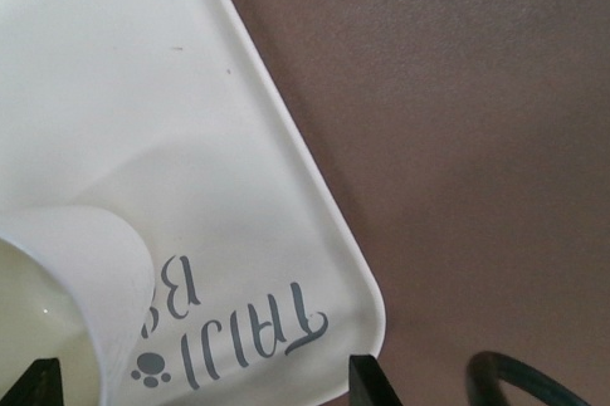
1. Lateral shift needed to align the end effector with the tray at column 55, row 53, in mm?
Left by 60 mm
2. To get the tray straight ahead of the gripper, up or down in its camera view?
Up
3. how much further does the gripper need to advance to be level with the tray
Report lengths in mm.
39 mm
